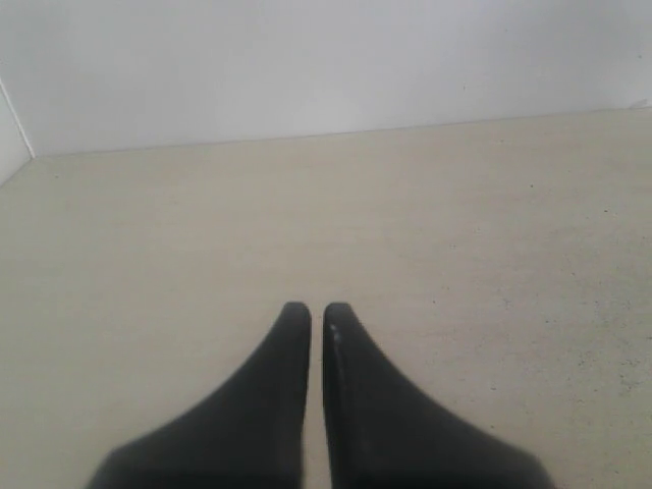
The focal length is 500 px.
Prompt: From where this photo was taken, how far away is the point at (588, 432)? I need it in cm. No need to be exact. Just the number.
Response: 28

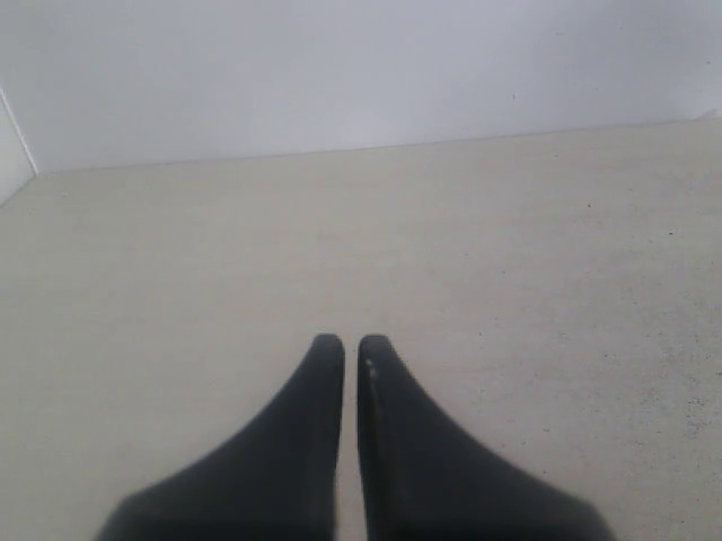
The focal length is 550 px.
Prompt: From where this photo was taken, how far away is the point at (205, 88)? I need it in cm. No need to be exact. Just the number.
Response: 64

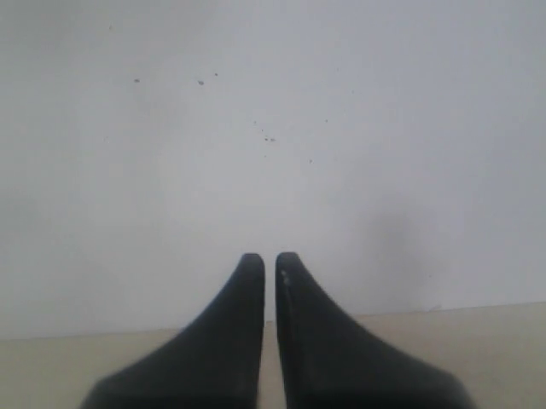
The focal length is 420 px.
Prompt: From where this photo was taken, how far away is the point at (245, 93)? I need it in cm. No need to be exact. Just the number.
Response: 68

